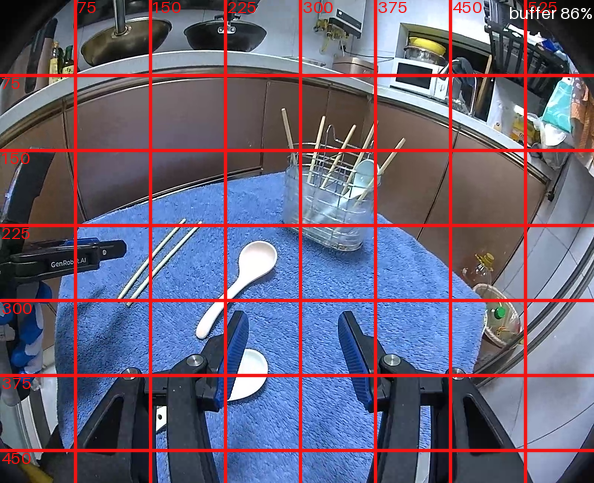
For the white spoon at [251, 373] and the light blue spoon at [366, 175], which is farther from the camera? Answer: Between the white spoon at [251, 373] and the light blue spoon at [366, 175], the greater distance from the camera belongs to the light blue spoon.
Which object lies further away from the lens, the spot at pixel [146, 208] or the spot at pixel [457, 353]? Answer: In terms of distance to the camera, between the spot at pixel [146, 208] and the spot at pixel [457, 353] the larger belongs to the spot at pixel [146, 208].
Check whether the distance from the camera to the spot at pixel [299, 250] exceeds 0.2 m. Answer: yep
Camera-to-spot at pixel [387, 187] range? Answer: Measured from the camera, the spot at pixel [387, 187] is 1.018 m away.
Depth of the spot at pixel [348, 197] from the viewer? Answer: The estimated depth of the spot at pixel [348, 197] from the camera is 0.294 m.
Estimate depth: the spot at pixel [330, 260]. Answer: The camera sees the spot at pixel [330, 260] at a depth of 0.338 m.
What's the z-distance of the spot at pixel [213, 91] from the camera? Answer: The spot at pixel [213, 91] is at a depth of 0.450 m.
